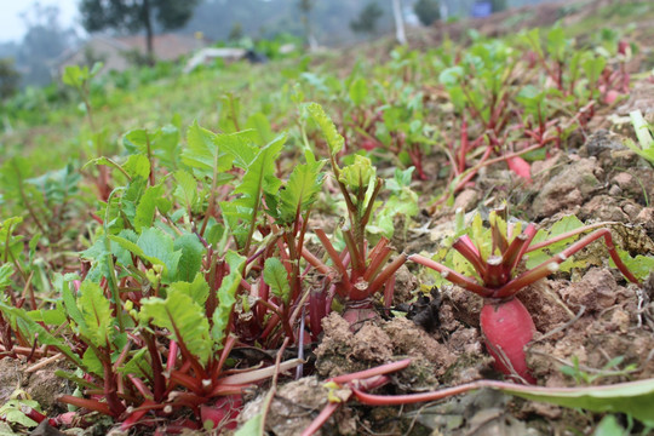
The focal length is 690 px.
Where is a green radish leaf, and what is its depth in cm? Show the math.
Pixel: (253, 190)
Edge pixels: (234, 235), (279, 136)
Size in the image = √((279 - 234)² + (235 - 136)²) = 109 px
True size ≈ 11.0 cm
Distance from the camera = focal length · true size / size in the image = 690 · 11.0 / 109 = 69.6 cm
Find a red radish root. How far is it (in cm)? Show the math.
Pixel: (508, 336)
Edge pixels: (499, 300), (520, 377)
Size in the image = √((520 - 499)² + (377 - 300)²) = 80 px
True size ≈ 7.2 cm
Distance from the camera = focal length · true size / size in the image = 690 · 7.2 / 80 = 62.1 cm
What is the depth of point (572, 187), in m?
0.864
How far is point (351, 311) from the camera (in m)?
0.680
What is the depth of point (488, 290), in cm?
62.7
